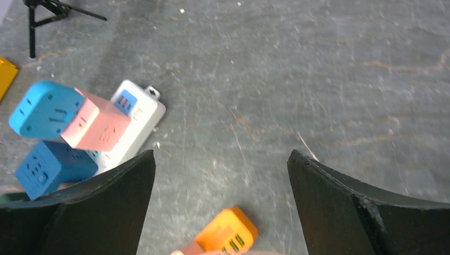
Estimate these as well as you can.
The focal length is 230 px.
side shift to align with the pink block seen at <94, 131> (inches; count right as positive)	-6.4
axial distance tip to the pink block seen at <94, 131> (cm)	9.7
